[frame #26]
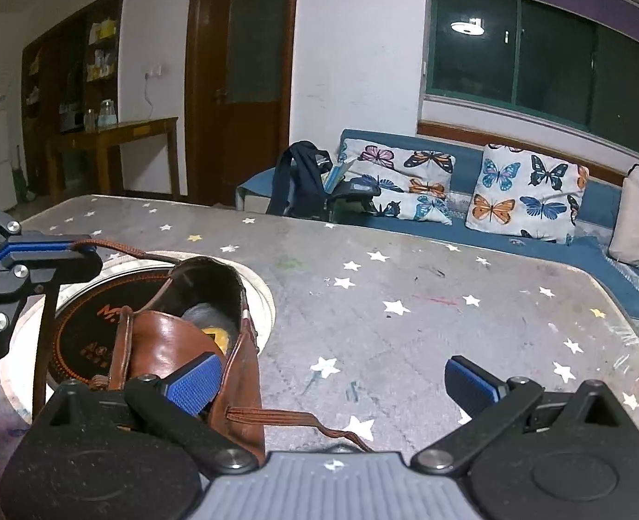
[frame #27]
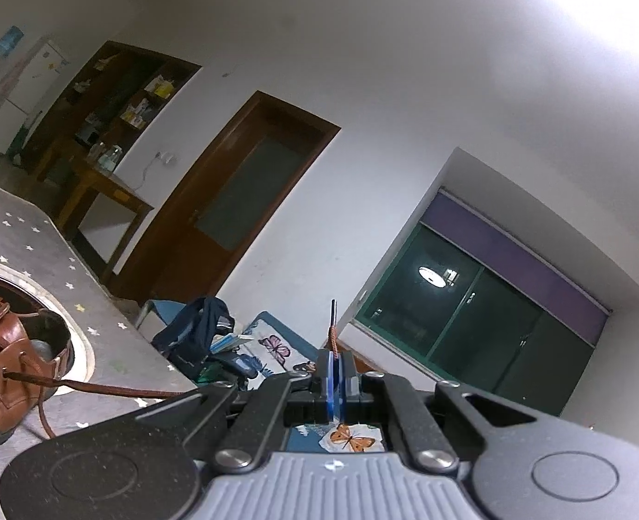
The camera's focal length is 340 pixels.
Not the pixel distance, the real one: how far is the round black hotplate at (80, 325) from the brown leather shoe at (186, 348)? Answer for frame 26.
roughly 0.231 meters
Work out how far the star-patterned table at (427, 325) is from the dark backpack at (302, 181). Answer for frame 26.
roughly 1.032 meters
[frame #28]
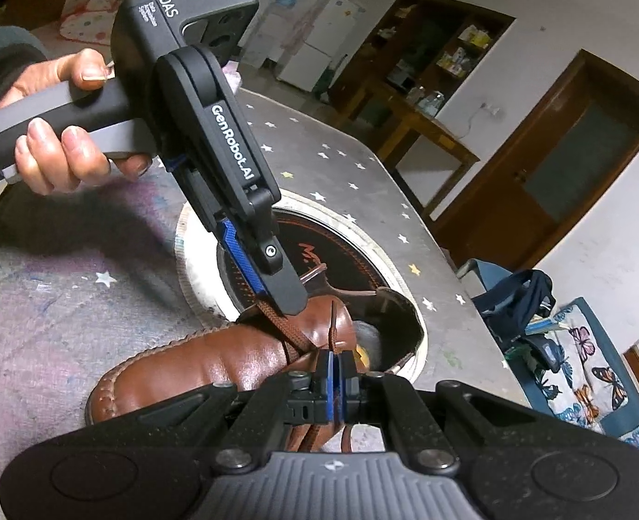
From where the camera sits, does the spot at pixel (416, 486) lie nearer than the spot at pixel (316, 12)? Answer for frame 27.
yes
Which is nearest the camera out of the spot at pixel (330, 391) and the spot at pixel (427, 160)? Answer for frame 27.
the spot at pixel (330, 391)
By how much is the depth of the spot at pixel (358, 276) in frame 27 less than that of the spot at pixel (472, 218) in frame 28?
0.369 meters
